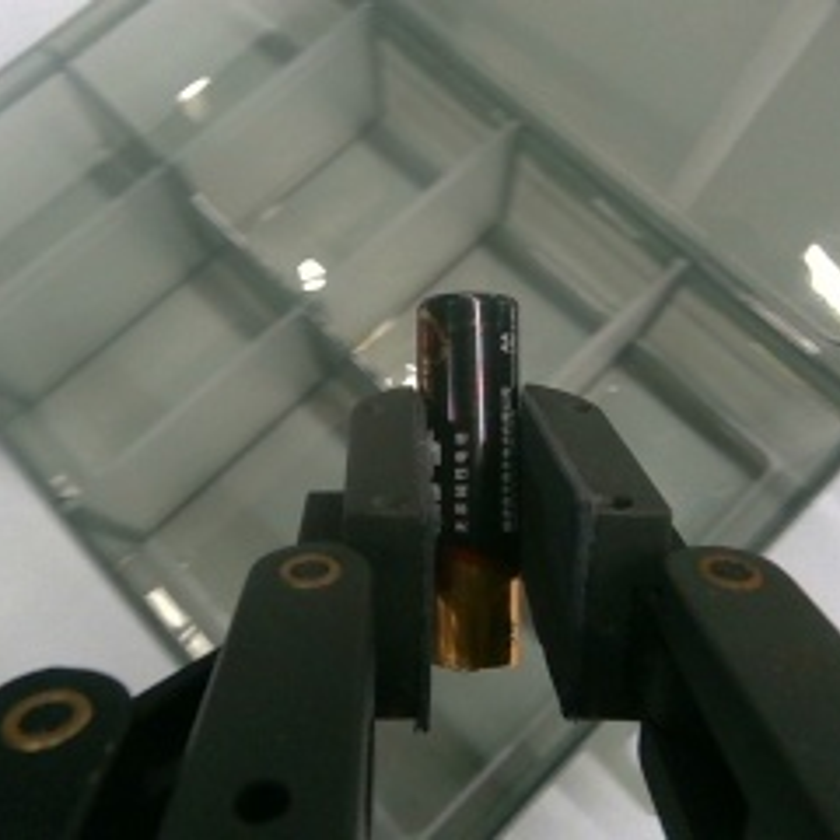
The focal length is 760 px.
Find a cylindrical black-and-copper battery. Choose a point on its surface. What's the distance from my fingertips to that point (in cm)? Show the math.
Where the fingertips would meet: pixel (457, 463), depth: about 11.2 cm
Cylindrical black-and-copper battery: pixel (467, 323), depth: about 10.1 cm
Ahead = object depth - fingertip depth = 10.1 - 11.2 = -1.1 cm
Right of the fingertips: about 0.0 cm
Down from the fingertips: about -1.9 cm
Total distance = sqrt(ahead^2 + right^2 + down^2) = sqrt((-1.1)^2 + 0.0^2 + (-1.9)^2) = 2.2 cm
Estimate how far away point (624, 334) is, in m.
0.169
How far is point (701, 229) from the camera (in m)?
0.203
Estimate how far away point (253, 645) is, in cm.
6.2
